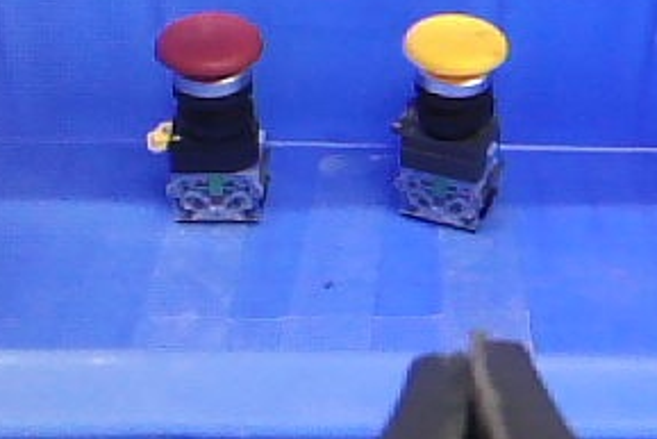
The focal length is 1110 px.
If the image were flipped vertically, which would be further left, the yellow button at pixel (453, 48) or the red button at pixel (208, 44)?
the red button
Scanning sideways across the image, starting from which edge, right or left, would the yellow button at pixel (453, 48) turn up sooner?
right
